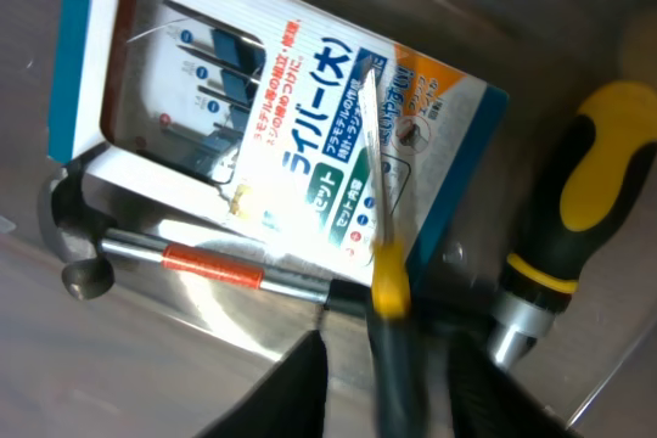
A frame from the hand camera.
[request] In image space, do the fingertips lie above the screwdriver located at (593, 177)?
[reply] No.
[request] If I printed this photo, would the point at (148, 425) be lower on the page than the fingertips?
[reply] Yes.
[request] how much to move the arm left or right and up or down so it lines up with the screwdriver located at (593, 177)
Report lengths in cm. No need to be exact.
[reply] It needs 6 cm to the right and 3 cm up.
